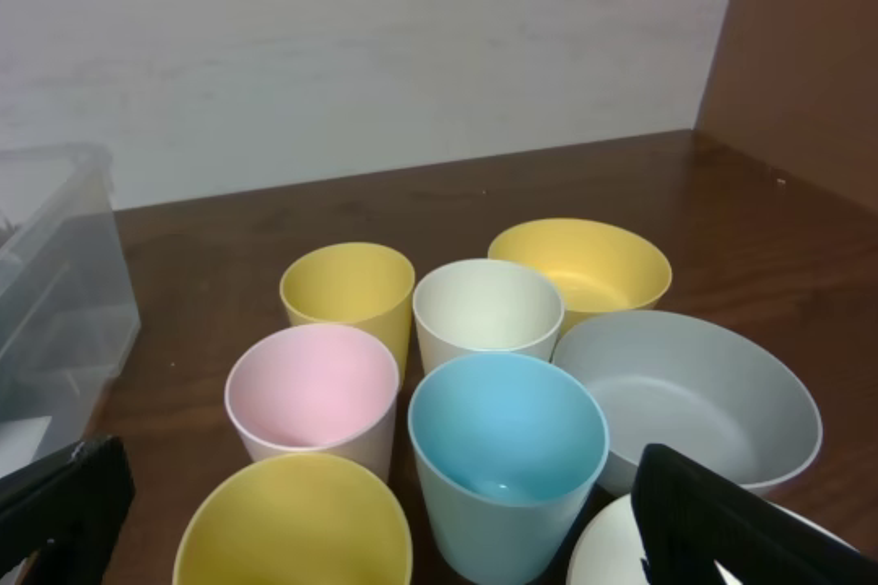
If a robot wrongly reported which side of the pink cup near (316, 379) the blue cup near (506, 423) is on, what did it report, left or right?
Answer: left
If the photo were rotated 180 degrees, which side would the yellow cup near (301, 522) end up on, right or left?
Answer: right
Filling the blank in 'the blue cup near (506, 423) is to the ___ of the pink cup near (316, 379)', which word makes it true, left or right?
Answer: right
